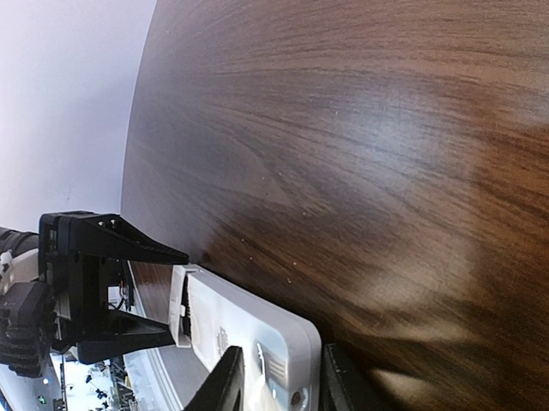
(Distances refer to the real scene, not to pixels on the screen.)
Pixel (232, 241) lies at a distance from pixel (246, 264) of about 1.9 cm.
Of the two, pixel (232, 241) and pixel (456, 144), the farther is pixel (232, 241).
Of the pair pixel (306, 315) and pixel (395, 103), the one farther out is pixel (306, 315).
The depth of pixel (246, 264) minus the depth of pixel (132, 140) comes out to -36.6 cm.
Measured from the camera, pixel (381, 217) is 8.2 cm away.
